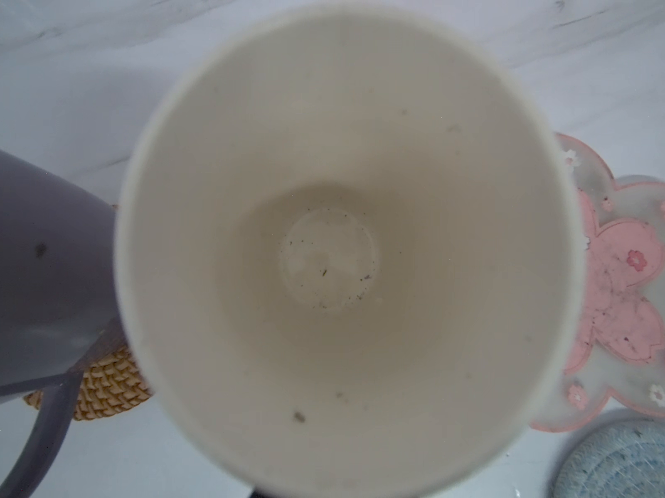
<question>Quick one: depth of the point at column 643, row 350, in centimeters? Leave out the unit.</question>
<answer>15</answer>
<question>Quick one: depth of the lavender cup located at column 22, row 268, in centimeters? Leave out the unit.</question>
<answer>8</answer>
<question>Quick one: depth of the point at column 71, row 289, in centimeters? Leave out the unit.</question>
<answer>10</answer>
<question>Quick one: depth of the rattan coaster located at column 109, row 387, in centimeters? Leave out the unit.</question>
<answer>15</answer>
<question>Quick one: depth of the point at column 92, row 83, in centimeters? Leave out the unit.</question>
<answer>18</answer>
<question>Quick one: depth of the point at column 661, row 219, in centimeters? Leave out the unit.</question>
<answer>16</answer>
